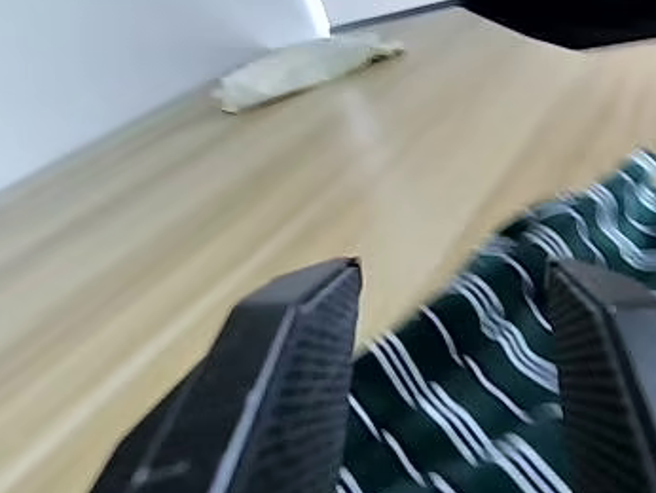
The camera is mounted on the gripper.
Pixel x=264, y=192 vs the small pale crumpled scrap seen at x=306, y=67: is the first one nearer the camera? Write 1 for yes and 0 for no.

1

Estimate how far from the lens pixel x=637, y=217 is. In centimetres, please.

About 23.5 cm.

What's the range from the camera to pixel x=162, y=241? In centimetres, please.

Maybe 43.9 cm.

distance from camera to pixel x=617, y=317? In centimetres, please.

Pixel x=617, y=317 sits about 6.8 cm away.

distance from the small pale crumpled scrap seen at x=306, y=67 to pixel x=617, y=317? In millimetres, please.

Looks like 644 mm.

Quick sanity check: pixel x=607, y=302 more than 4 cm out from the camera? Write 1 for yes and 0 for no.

1

